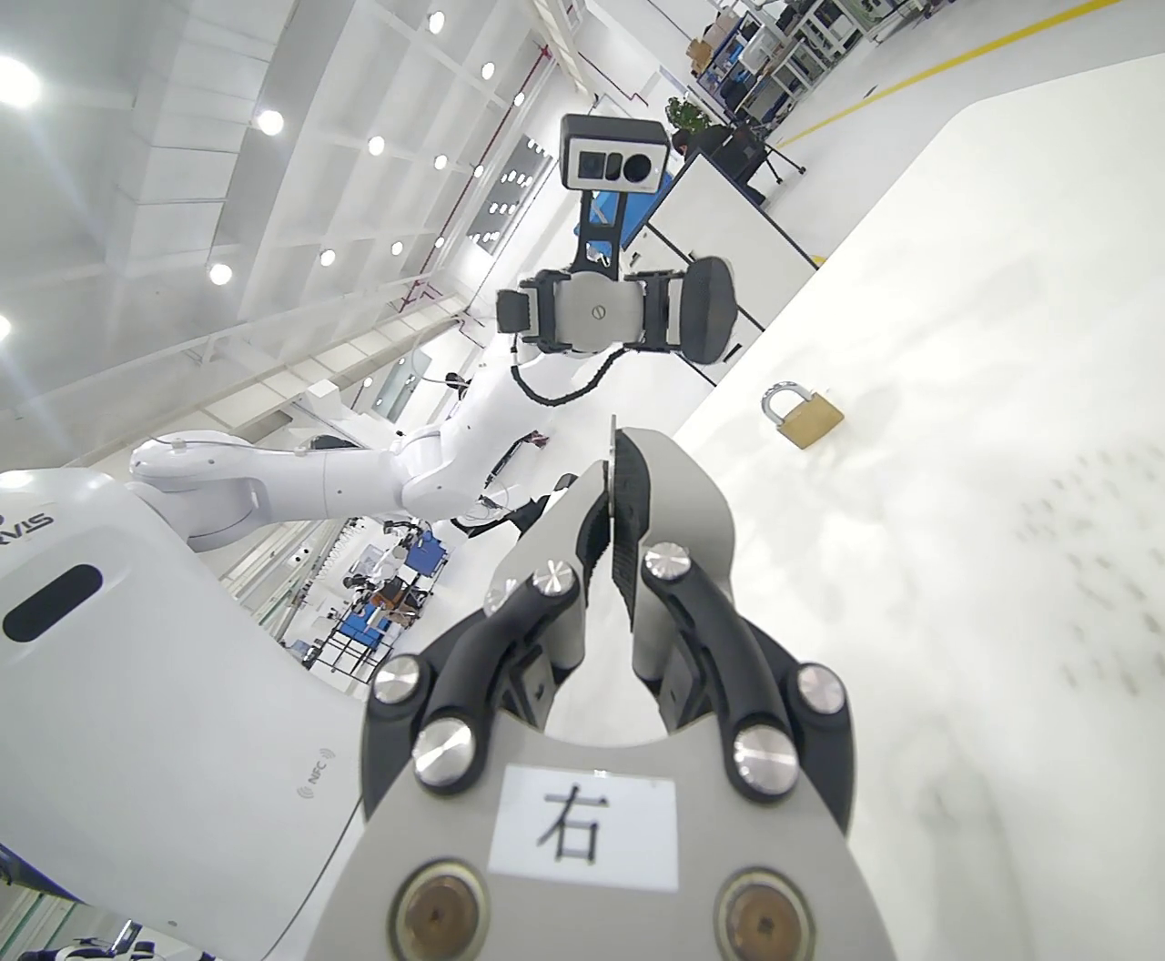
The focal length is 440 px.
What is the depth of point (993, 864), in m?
0.137
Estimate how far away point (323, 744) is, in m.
0.346
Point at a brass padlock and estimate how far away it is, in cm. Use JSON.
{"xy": [815, 415], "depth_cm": 36.1}
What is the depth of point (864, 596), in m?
0.252
